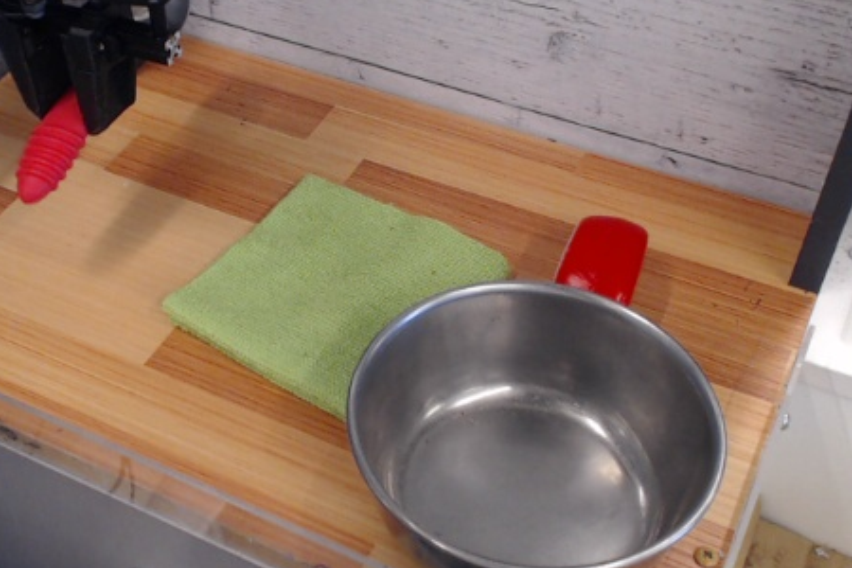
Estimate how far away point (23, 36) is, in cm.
45.1
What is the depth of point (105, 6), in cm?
43.4
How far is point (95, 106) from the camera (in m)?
0.455
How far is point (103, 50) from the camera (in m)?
0.435
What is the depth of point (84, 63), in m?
0.440
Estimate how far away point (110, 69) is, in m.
0.443
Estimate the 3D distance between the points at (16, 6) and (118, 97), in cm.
5.2
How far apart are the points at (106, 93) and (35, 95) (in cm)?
3.8
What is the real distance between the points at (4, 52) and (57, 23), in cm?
2.7
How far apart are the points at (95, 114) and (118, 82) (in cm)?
1.8
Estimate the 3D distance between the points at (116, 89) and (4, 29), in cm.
4.9
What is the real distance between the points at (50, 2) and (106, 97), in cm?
4.4
